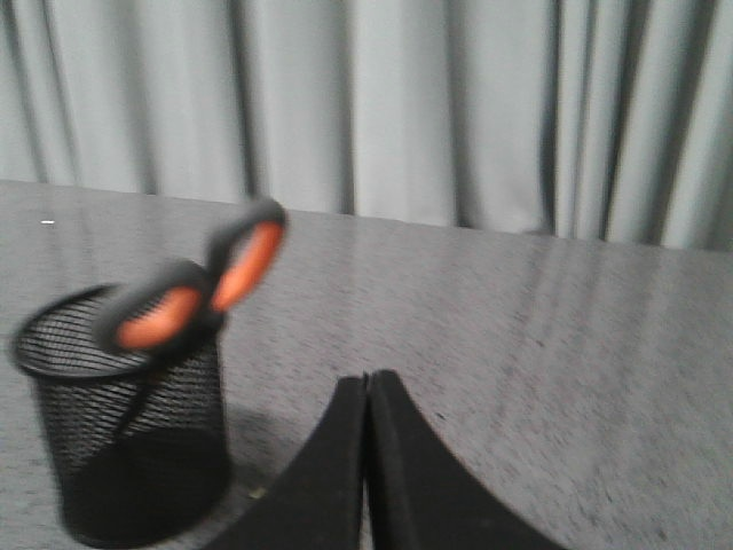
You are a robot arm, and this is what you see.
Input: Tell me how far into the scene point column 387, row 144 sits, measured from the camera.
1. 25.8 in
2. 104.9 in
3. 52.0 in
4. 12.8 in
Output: 1
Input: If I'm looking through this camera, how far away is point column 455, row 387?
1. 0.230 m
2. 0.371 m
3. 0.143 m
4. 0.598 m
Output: 2
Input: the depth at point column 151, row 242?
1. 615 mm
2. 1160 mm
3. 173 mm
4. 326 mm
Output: 1
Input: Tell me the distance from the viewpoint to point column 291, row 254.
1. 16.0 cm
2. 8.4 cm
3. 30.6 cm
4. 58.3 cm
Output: 4
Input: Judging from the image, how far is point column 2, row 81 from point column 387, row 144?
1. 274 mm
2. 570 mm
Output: 2
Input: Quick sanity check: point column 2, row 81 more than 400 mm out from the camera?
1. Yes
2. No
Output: 1
